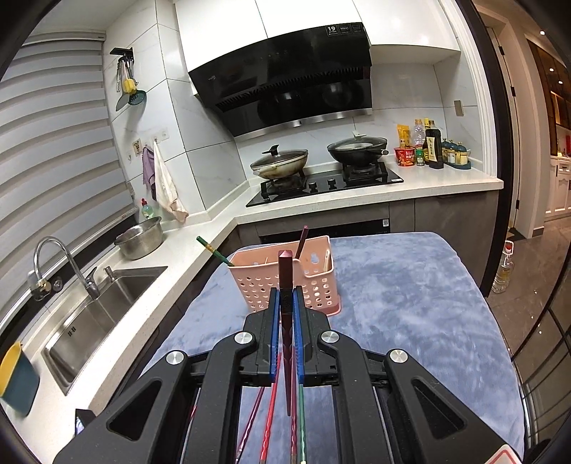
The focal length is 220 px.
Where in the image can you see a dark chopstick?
(285,281)

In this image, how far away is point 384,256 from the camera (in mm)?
525

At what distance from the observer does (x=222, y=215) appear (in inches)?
42.13

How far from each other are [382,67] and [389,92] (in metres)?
0.183

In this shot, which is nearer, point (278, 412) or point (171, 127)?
point (278, 412)

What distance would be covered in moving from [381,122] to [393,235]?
95.8 centimetres

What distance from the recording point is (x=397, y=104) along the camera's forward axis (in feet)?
3.536

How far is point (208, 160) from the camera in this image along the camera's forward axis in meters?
1.069

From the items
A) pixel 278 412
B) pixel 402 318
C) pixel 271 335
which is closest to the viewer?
pixel 271 335

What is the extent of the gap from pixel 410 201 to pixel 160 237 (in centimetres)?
112.9

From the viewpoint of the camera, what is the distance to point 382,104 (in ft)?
3.615

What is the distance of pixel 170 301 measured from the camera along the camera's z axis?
548mm

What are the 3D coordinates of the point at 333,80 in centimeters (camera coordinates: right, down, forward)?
(25.0, -84.7, 93.4)

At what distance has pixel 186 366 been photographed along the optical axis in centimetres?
5.7

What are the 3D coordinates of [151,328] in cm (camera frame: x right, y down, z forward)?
(-34.9, 22.8, 46.1)

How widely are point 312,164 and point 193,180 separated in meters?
0.779

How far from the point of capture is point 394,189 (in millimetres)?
822

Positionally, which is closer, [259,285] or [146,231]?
[259,285]
